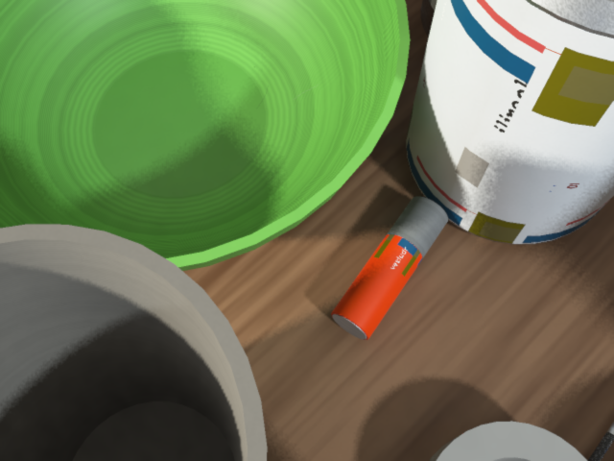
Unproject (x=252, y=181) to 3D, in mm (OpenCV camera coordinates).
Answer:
(-19, -17, 229)

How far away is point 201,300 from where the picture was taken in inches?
4.31

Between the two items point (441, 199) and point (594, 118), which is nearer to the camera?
point (594, 118)

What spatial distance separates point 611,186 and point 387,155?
0.259 ft

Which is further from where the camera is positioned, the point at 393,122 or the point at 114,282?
the point at 393,122

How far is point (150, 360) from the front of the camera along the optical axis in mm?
166

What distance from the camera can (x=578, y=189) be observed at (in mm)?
182

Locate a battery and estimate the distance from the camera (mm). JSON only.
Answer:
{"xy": [389, 268], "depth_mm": 205}

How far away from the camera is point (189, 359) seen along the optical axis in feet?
0.49

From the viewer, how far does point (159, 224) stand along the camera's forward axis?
0.22m

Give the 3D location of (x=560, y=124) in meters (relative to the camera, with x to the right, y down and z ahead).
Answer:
(0.061, -0.025, 0.155)

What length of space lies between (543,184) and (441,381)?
6.9cm

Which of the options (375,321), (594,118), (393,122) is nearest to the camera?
(594,118)

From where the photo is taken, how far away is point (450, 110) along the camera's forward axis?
18.0 centimetres

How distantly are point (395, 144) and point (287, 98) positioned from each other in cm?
4.4

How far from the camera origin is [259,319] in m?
0.21

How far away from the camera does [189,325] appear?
12.3 cm

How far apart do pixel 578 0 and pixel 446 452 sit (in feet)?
0.39
